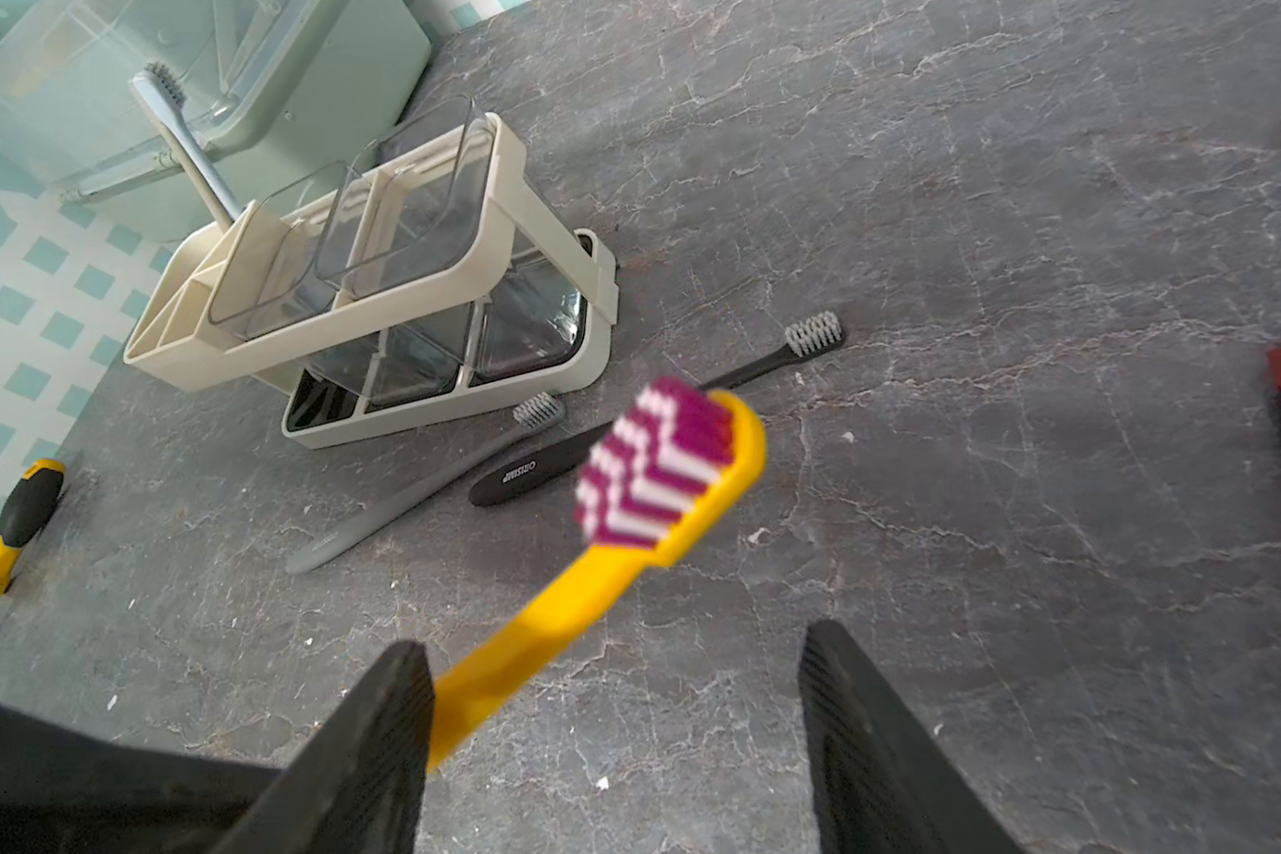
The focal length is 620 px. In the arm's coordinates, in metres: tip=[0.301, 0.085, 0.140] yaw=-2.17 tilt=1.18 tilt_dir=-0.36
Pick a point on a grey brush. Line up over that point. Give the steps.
Grey brush: pixel (422, 485)
Spot straight below the gripper: (822, 767)
Gap right in the picture ~ -0.181 m
Gap up in the picture ~ 0.122 m
Picture right, in the arm's axes = (cos(yaw), sin(yaw)) = (cos(-2.17), sin(-2.17)) = (-0.564, -0.826)
Picture up, in the arm's axes = (-sin(yaw), cos(yaw)) = (0.826, -0.564)
Move = gap right * picture right + gap up * picture up = -0.181 * (-0.564, -0.826) + 0.122 * (0.826, -0.564) = (0.203, 0.081) m
New position = tip + move = (0.301, 0.085) + (0.203, 0.081) = (0.504, 0.166) m
Distance to move = sqrt(0.203**2 + 0.081**2) = 0.219 m
Already lined up (within 0.02 m)? 0.219 >= 0.02, so no
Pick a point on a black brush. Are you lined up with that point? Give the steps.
Black brush: pixel (527, 476)
Spot straight below the gripper: (822, 767)
Gap right in the picture ~ -0.111 m
Gap up in the picture ~ 0.109 m
Picture right, in the arm's axes = (cos(yaw), sin(yaw)) = (cos(-2.17), sin(-2.17)) = (-0.564, -0.826)
Picture up, in the arm's axes = (-sin(yaw), cos(yaw)) = (0.826, -0.564)
Move = gap right * picture right + gap up * picture up = -0.111 * (-0.564, -0.826) + 0.109 * (0.826, -0.564) = (0.153, 0.030) m
New position = tip + move = (0.301, 0.085) + (0.153, 0.030) = (0.454, 0.115) m
Distance to move = sqrt(0.153**2 + 0.030**2) = 0.156 m
Lined up (within 0.02 m)? 0.156 >= 0.02, so no
